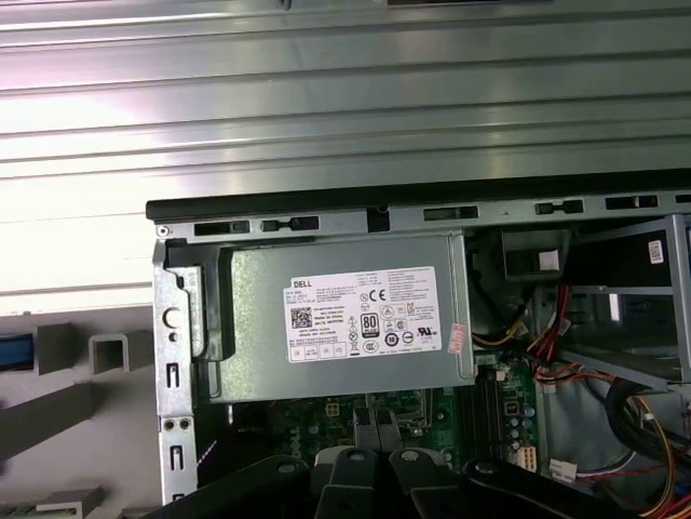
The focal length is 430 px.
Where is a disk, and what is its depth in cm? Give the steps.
Position in the image: (12, 351)
Opposite edges: (17, 335), (17, 370)
Span in the image = 370 - 335 = 35 px
Physical span ≈ 2.5 cm
Depth = focal length · physical span / span in the image = 430 · 2.5 / 35 = 30.7 cm
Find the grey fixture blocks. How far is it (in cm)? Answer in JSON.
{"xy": [107, 347], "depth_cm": 33.5}
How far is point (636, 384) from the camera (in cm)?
30.5
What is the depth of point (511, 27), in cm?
38.8
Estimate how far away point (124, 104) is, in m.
0.379
